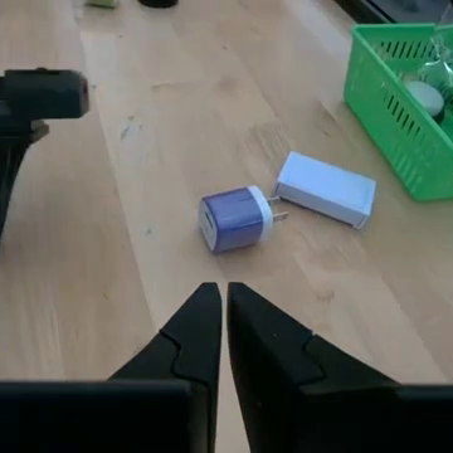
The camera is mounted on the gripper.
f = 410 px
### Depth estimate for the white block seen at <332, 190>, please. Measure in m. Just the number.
0.265

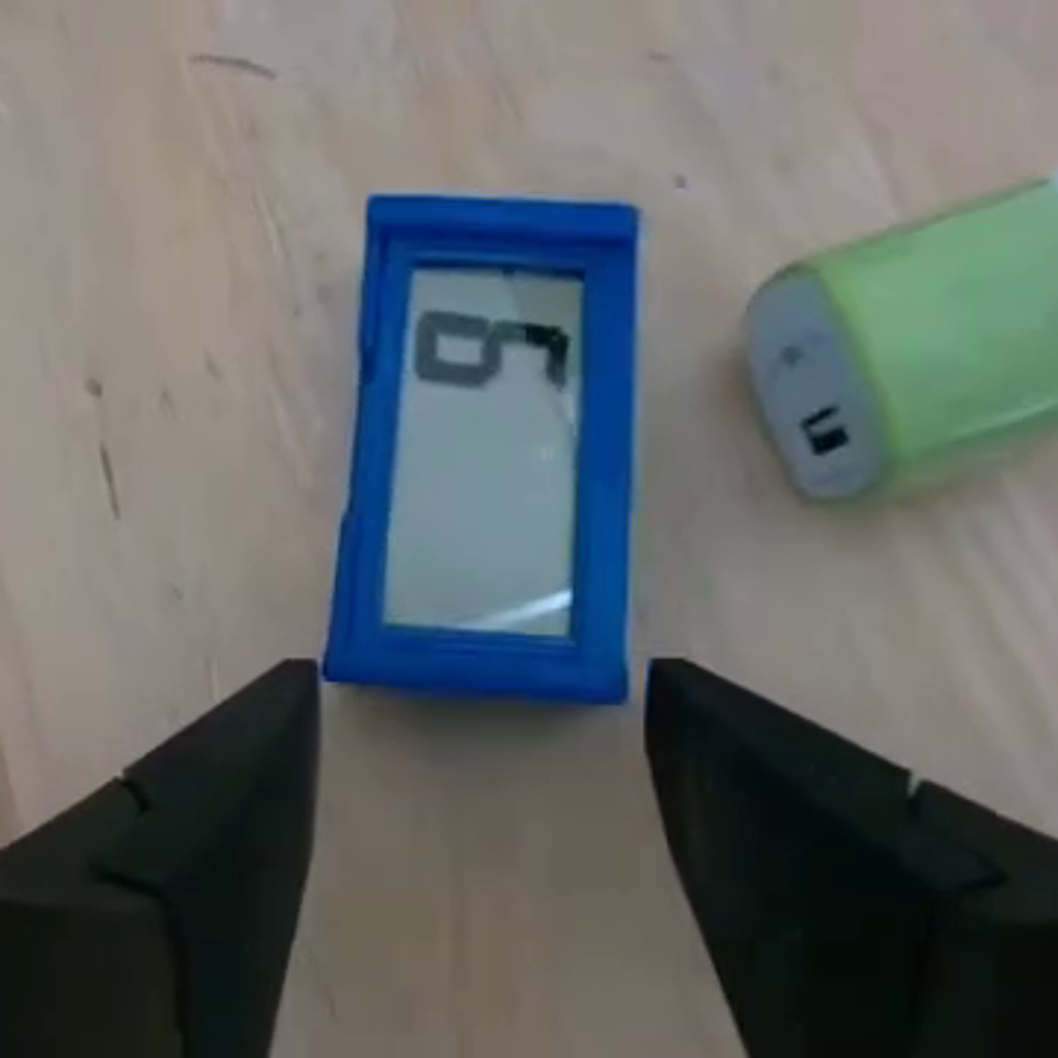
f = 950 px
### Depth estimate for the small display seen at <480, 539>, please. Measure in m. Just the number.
0.116

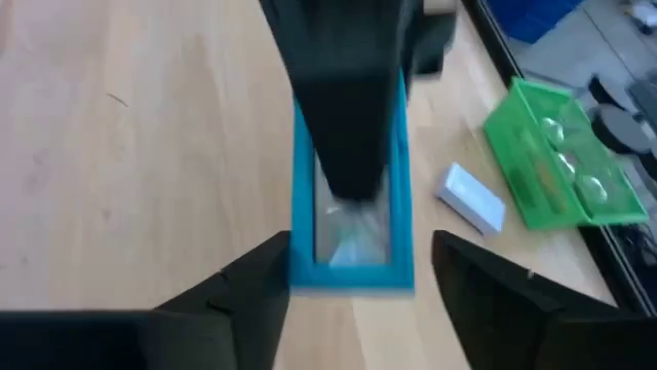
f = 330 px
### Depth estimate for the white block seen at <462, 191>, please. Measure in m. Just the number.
0.278

